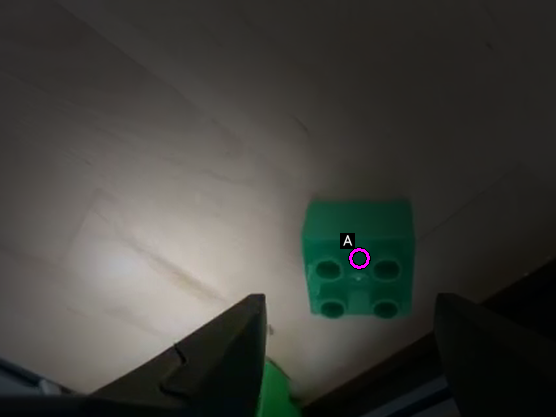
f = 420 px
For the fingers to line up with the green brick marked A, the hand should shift 3 millimetres right.
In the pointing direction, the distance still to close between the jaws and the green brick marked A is 13 millimetres.
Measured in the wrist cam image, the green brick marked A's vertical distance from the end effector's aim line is 9 millimetres up.
